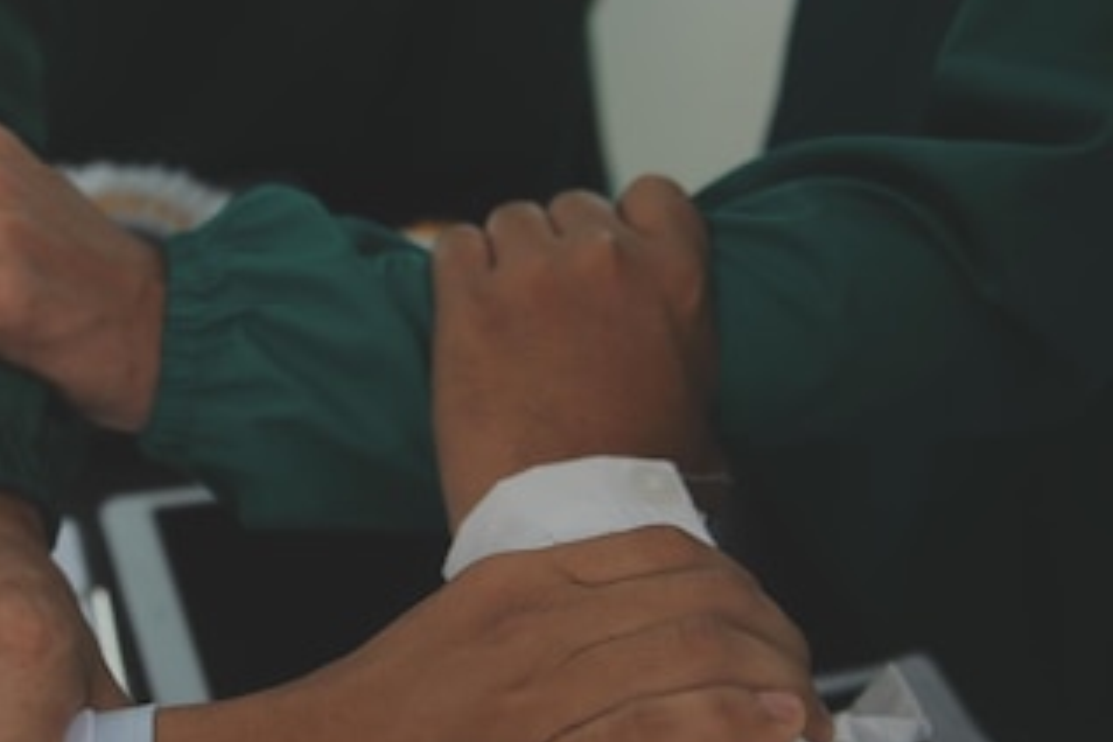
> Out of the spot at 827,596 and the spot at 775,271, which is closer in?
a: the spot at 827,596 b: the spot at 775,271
b
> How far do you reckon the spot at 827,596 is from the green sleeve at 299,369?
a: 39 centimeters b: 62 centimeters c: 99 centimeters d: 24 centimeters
d
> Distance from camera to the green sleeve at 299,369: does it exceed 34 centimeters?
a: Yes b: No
a
